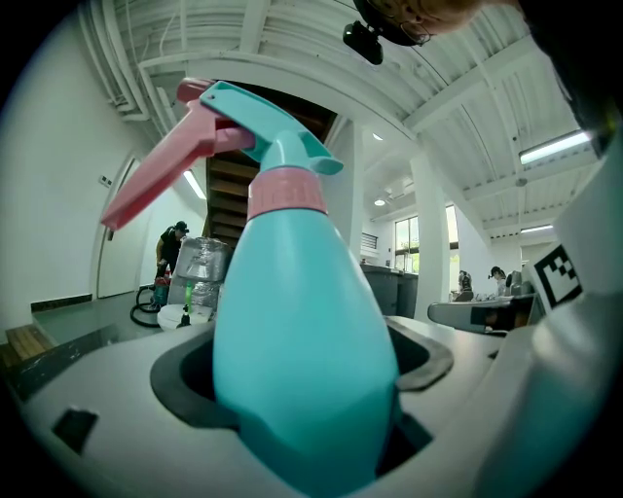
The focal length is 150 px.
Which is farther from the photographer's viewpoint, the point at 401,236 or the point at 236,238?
the point at 401,236

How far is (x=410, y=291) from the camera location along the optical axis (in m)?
1.444

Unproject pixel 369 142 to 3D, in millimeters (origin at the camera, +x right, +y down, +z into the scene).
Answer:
(1765, -3258, 3768)

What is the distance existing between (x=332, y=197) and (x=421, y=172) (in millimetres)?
1061

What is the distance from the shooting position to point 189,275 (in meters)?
1.148

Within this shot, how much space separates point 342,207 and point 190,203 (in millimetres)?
3962

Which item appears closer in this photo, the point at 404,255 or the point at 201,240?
the point at 201,240

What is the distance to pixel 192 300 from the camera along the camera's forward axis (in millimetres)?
1113

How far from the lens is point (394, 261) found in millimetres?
6570

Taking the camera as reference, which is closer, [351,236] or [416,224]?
[351,236]

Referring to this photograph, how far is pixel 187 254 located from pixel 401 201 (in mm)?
7789

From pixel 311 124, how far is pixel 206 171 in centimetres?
131.9

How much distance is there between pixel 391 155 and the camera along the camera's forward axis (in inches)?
160.96

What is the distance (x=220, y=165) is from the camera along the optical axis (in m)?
1.479

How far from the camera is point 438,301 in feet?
3.177

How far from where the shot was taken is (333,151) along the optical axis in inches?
58.47

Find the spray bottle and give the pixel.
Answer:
(302, 360)

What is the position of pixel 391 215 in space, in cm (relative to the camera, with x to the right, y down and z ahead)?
(404.5, -166.9, 681.4)
